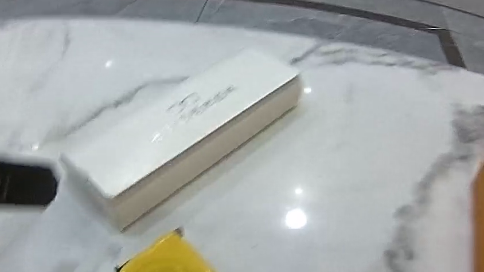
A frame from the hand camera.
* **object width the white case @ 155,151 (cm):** 5.0
